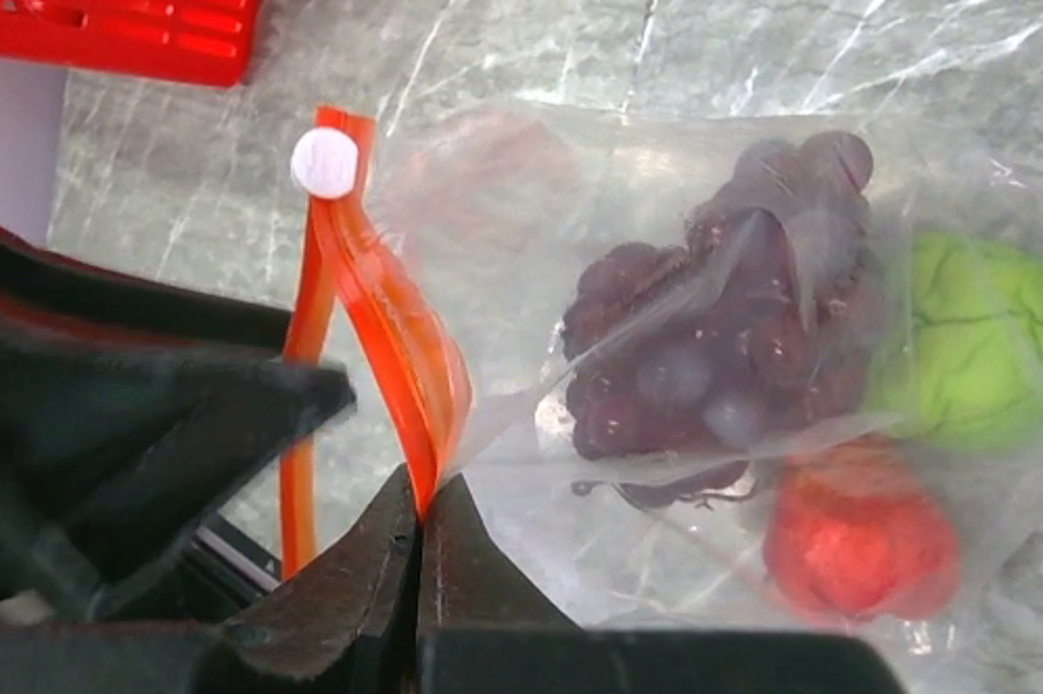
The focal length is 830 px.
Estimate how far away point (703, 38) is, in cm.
34.3
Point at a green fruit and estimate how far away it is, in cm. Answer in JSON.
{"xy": [981, 360], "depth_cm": 25.2}
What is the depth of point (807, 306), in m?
0.26
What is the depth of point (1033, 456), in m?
0.28
